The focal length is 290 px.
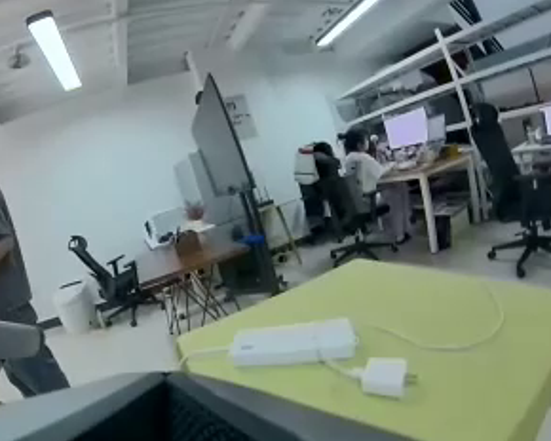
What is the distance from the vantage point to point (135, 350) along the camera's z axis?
201.5 cm

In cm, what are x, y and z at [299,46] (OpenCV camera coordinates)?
(48.5, -257.9, 411.3)

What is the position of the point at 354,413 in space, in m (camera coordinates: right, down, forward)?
(0.119, 0.248, 0.351)

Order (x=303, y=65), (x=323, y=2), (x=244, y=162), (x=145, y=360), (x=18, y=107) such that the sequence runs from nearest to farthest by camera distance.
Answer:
1. (x=244, y=162)
2. (x=145, y=360)
3. (x=18, y=107)
4. (x=323, y=2)
5. (x=303, y=65)

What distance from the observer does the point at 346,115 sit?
448.5 cm

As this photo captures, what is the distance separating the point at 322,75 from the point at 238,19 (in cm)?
167.9

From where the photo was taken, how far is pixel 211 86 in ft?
5.010

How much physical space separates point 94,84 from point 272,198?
267.3 cm

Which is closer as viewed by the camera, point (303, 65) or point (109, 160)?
point (109, 160)

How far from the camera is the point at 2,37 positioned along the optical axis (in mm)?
1398

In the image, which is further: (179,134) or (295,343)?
(179,134)

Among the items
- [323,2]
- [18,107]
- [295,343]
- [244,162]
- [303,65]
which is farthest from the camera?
[303,65]

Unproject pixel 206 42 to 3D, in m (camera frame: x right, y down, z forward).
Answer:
(-0.726, -2.226, 3.206)

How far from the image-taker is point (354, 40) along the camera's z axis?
414.6 centimetres

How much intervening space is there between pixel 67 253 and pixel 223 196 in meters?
1.967

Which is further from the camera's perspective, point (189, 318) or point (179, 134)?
point (179, 134)

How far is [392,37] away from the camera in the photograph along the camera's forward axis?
390.4 cm

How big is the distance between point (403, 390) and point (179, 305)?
284.9 cm

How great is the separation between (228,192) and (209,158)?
1.285 feet

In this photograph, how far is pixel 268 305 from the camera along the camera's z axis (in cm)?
74.4

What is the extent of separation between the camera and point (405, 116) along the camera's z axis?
3.139m

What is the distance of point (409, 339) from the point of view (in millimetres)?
484

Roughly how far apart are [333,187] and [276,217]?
1.136m
